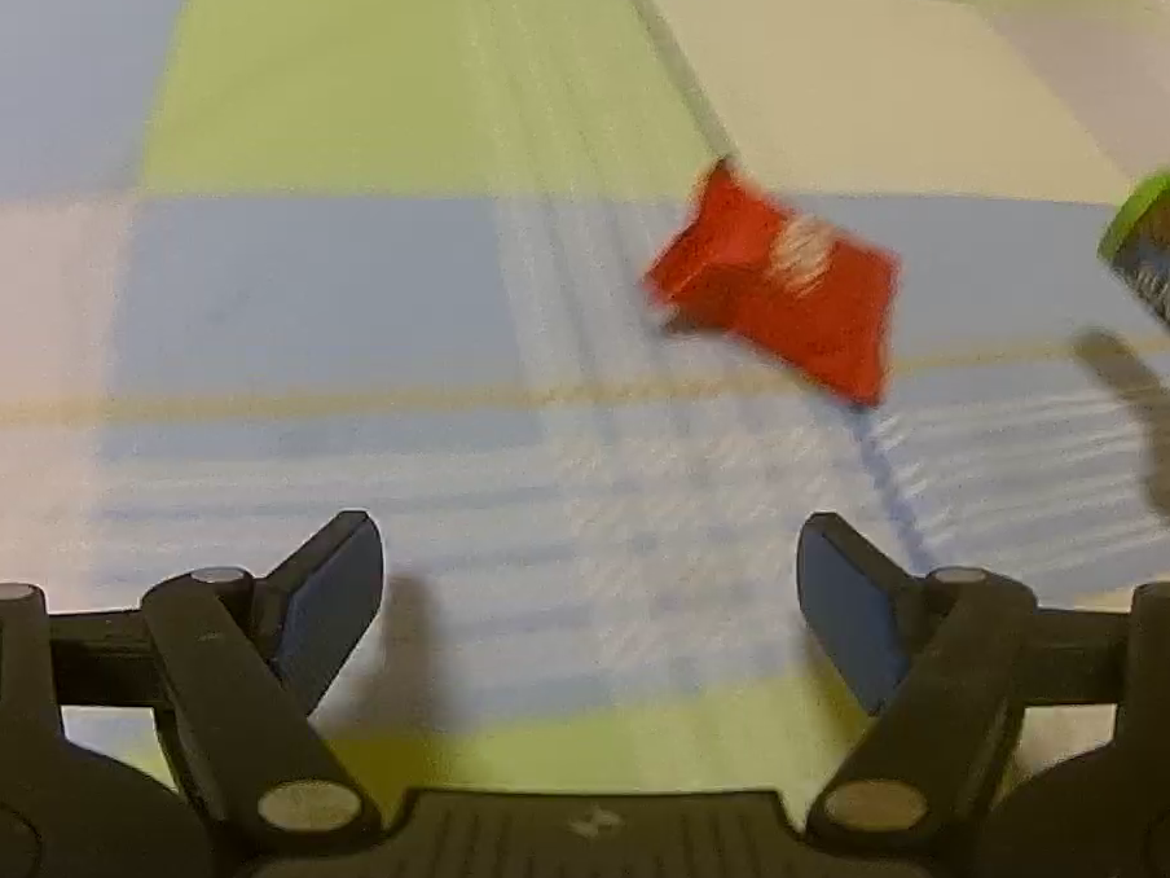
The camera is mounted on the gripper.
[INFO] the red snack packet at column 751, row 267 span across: 3.6 centimetres
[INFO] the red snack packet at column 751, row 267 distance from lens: 22.8 centimetres
